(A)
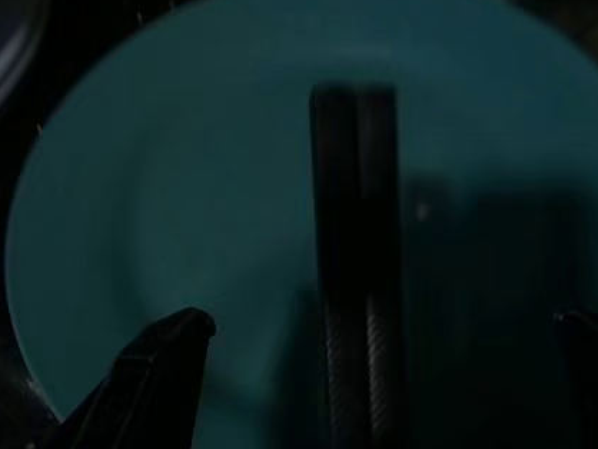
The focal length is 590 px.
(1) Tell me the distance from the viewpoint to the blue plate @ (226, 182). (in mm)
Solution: 212
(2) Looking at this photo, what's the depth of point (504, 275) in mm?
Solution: 182
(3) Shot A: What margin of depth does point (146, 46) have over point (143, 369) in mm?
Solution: 145
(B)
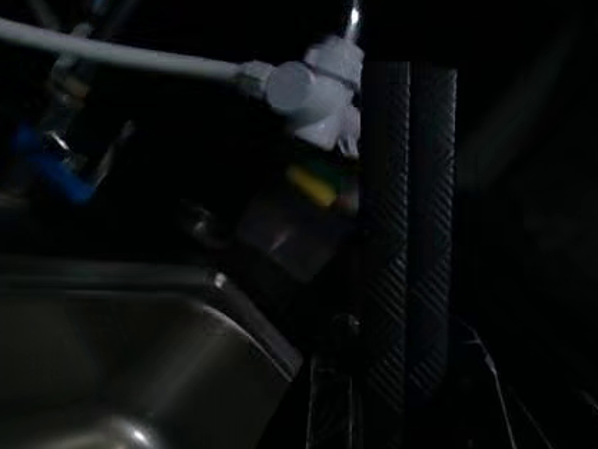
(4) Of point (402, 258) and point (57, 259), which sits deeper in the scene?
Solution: point (57, 259)
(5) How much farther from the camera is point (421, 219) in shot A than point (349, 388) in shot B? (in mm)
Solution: 121
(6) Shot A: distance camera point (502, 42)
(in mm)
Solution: 218
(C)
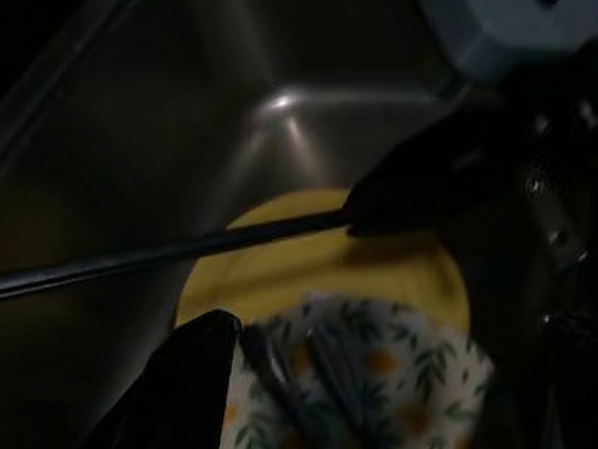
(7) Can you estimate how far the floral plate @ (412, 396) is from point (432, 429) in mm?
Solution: 19
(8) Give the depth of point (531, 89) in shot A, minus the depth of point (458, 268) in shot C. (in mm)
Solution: -181
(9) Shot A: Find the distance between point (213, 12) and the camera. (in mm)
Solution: 236
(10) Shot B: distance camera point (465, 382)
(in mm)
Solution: 78
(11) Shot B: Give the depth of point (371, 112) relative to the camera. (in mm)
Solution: 86
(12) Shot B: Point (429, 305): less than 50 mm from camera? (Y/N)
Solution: N
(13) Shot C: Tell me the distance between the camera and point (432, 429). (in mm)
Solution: 287
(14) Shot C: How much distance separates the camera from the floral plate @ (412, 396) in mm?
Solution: 293
